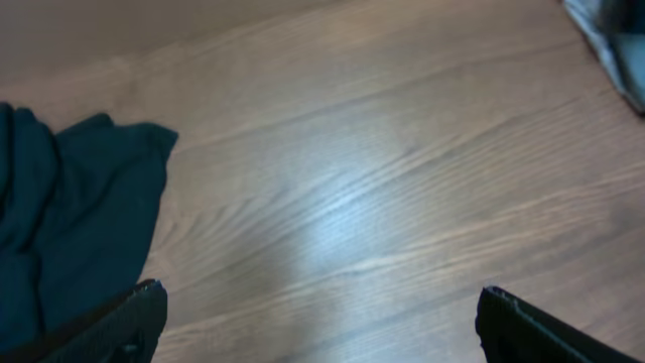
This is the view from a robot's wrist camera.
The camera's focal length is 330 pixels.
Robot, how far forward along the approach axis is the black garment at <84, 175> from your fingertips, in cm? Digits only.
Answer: 29.1
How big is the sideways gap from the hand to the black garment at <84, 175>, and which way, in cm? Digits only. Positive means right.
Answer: -29.4
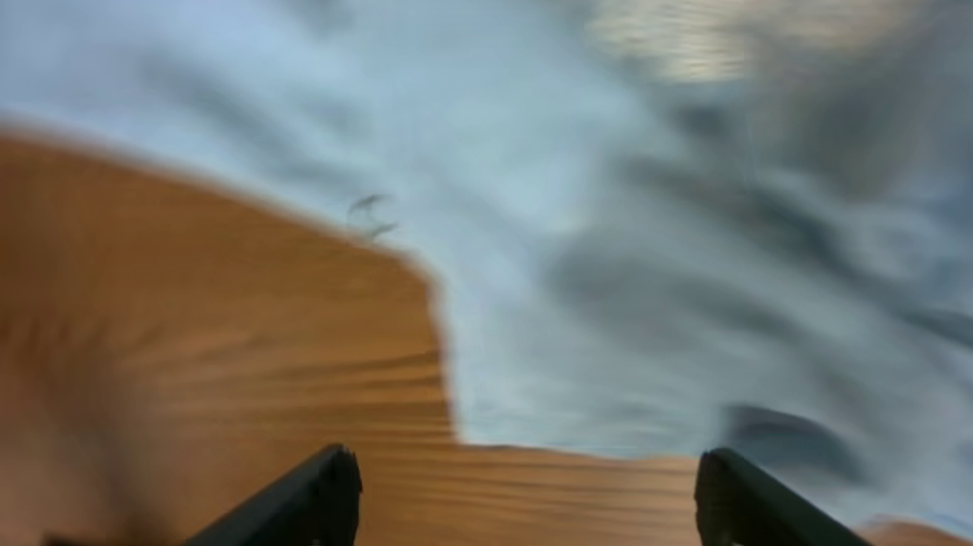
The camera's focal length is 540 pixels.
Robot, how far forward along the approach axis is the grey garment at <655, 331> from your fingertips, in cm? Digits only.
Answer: 9.1
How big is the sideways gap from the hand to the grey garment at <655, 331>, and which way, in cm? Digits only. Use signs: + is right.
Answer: 4.4
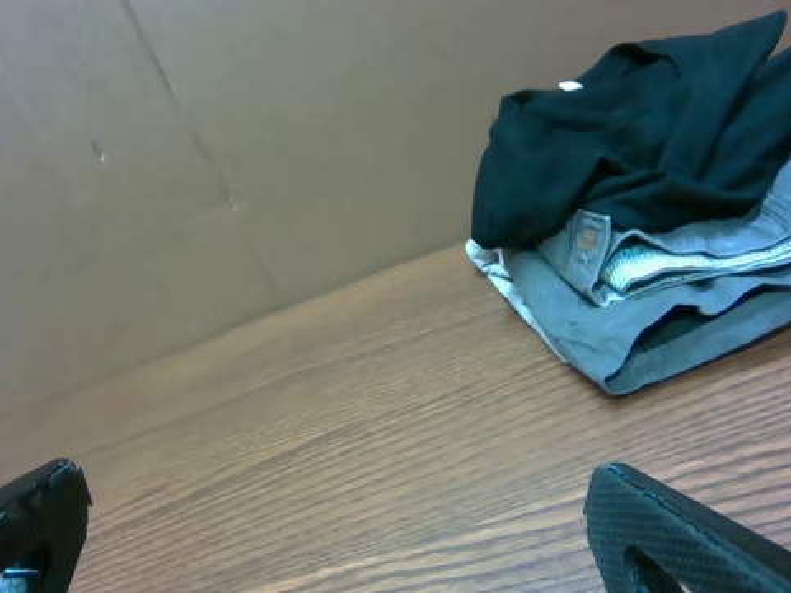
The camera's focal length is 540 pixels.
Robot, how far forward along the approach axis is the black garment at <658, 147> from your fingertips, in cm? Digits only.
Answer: 30.3
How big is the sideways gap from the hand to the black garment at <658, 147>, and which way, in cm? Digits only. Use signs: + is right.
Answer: 21.9
